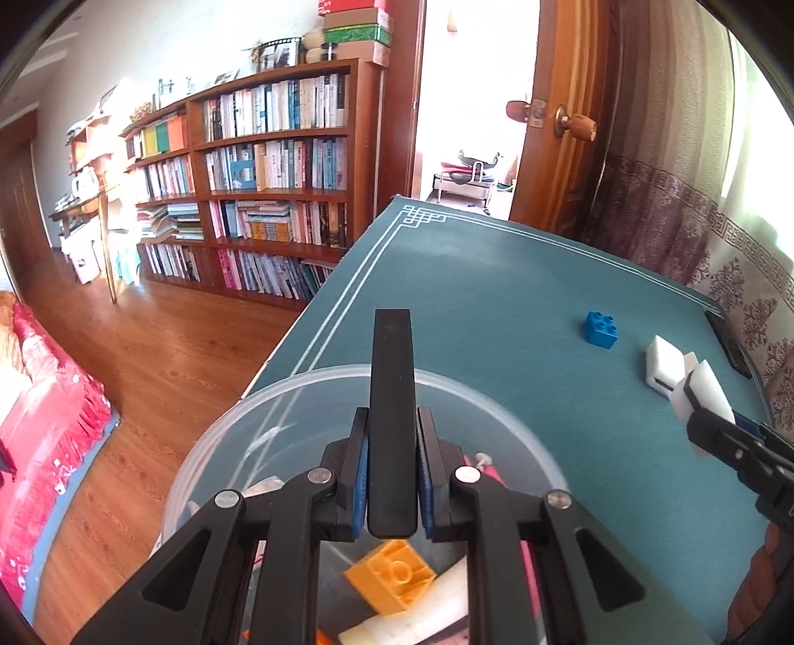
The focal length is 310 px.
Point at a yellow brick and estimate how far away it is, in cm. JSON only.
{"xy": [392, 576], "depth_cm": 10.7}
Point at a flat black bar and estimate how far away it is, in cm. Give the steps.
Position in the image: (392, 386)
Opposite edges: (367, 424), (416, 424)
Span in the image = 416 - 367 = 49 px
Real span ≈ 1.6 cm
Depth = focal length · real span / span in the image = 310 · 1.6 / 49 = 10.1 cm
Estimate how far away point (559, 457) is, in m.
0.184
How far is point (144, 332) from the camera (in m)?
1.217
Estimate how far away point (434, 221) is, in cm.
44.7
